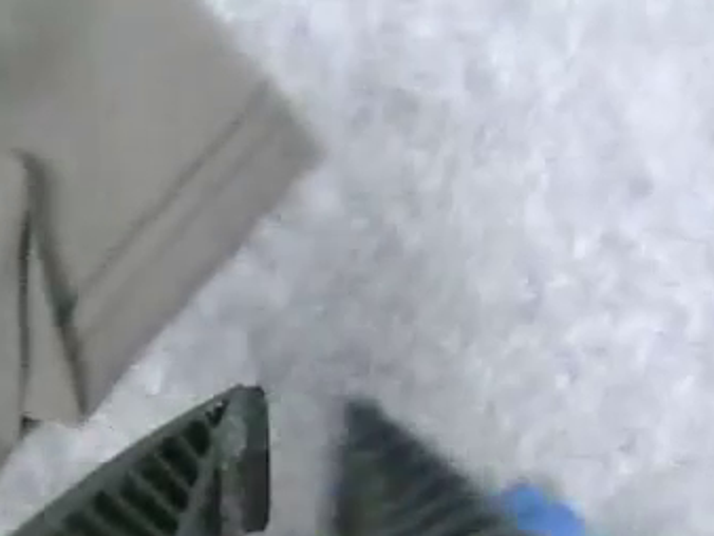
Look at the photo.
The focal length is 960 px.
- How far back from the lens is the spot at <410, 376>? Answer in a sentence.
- The z-distance from the camera to the spot at <410, 376> is 273 millimeters.
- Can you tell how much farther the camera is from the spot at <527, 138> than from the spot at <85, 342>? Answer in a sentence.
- The distance from the camera to the spot at <527, 138> exceeds that to the spot at <85, 342> by 76 millimeters.
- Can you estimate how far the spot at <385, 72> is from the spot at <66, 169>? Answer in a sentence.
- The Euclidean distance from the spot at <66, 169> to the spot at <385, 72> measures 94 millimeters.
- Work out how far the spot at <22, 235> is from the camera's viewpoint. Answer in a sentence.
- The z-distance from the camera to the spot at <22, 235> is 208 millimeters.
